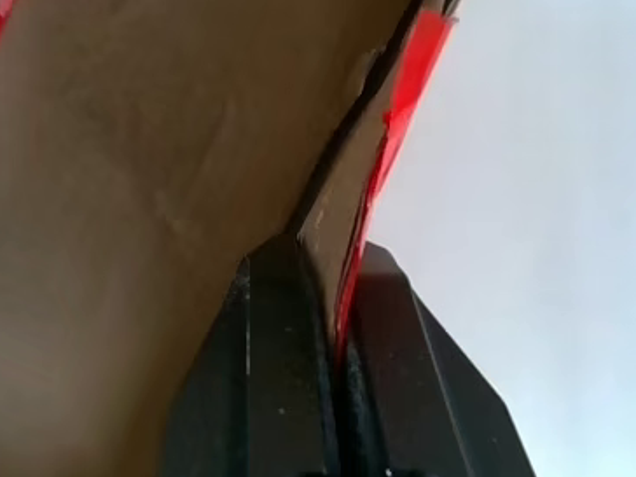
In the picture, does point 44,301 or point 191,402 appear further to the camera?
point 44,301

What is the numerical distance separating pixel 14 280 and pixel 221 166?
0.04 meters

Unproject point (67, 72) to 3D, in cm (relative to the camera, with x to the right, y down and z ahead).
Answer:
(-4.0, -2.7, 10.7)

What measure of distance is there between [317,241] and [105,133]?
0.04 meters

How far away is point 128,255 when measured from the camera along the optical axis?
0.359ft

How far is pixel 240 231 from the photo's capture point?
0.368 ft

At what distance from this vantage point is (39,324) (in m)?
0.10

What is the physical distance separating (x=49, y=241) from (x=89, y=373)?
0.02 m

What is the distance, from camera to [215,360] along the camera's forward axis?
0.214 ft

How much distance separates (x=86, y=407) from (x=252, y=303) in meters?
0.05

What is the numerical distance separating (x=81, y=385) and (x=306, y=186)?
0.156ft

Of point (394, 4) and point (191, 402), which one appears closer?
point (191, 402)

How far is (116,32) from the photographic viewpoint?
0.355 feet

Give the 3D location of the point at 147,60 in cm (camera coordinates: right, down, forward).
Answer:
(-2.8, -2.9, 11.0)

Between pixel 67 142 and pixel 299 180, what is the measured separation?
0.04 m

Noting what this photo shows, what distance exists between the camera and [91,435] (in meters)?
0.11

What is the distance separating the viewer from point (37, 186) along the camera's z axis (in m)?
0.11

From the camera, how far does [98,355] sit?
0.11 m

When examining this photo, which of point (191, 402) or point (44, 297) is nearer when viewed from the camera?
point (191, 402)

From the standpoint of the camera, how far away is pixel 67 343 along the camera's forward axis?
0.350ft

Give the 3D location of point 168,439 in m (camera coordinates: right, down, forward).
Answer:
(-0.013, 0.018, 0.061)
